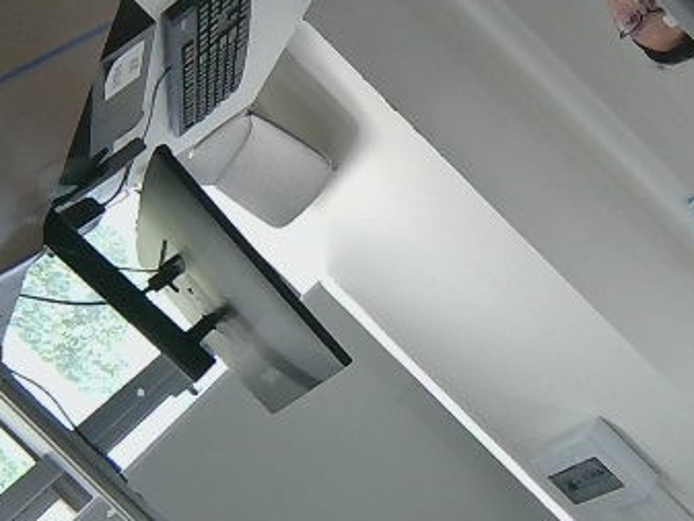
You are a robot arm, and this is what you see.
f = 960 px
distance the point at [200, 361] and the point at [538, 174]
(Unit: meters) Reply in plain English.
The 3D distance between the point at [200, 361] and the point at [538, 174] comes to 1.4 m.
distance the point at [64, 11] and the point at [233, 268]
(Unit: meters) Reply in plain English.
The 3D distance between the point at [64, 11] and the point at [233, 268] comes to 0.4 m.
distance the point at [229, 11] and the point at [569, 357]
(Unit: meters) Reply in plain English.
The 3D distance between the point at [229, 11] and the point at [569, 357] comes to 1.6 m.
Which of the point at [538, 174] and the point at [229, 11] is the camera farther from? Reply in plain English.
Of the point at [538, 174] and the point at [229, 11], the more distant from the viewpoint is the point at [538, 174].
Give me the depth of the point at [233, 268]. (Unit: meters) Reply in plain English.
As far as I can tell, the point at [233, 268] is 1.1 m from the camera.
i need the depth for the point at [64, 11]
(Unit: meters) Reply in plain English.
The scene depth at the point at [64, 11] is 0.7 m.
